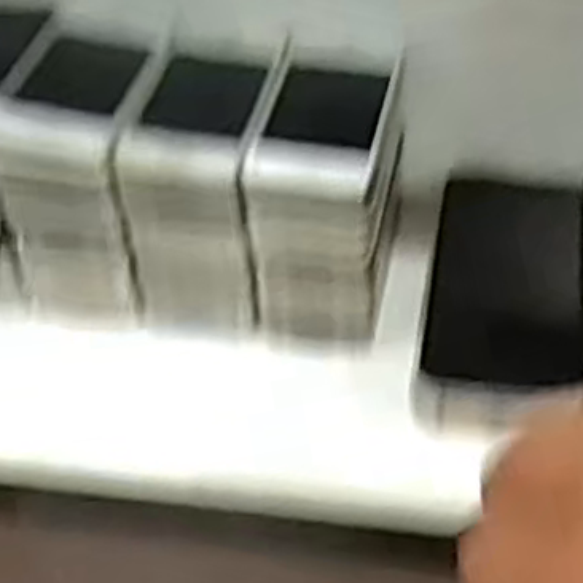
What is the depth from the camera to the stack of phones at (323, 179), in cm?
53.6
